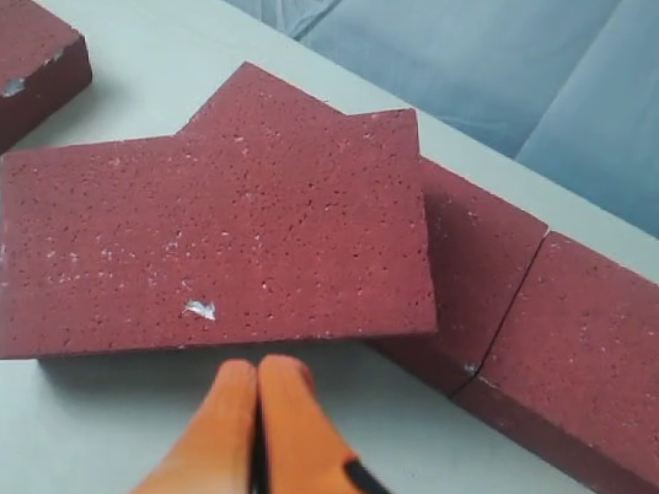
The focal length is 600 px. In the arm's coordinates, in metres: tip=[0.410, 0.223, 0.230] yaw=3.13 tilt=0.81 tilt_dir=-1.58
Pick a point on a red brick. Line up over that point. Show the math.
Red brick: at (299, 235)
Spot straight below the gripper: (252, 491)
Error right in the image ≈ 0.022 m
Error up in the image ≈ 0.119 m
Image right, in the arm's axes = (cos(yaw), sin(yaw)) = (cos(3.13), sin(3.13)) = (-1.000, 0.012)
Image up, in the arm's axes = (-sin(yaw), cos(yaw)) = (-0.012, -1.000)
Move = error right × image right + error up × image up = 0.022 × (-1.000, 0.012) + 0.119 × (-0.012, -1.000) = (-0.023, -0.119) m
Target = tip + move = (0.410, 0.223) + (-0.023, -0.119) = (0.387, 0.104) m
Distance to move = √((-0.023)² + (-0.119)²) = 0.121 m
Lined up to begin with (within 0.02 m)? 0.121 ≥ 0.02, so no
